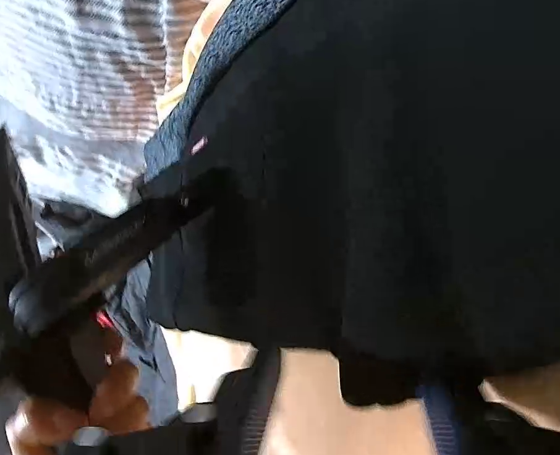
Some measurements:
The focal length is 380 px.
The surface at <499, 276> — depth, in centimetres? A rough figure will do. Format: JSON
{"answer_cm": 8}
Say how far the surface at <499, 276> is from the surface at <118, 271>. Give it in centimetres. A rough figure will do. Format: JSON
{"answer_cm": 15}
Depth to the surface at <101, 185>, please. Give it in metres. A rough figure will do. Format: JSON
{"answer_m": 0.58}
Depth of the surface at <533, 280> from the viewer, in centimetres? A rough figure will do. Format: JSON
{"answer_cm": 7}
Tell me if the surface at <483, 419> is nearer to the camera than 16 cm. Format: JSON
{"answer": true}
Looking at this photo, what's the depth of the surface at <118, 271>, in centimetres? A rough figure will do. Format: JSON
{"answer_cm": 16}
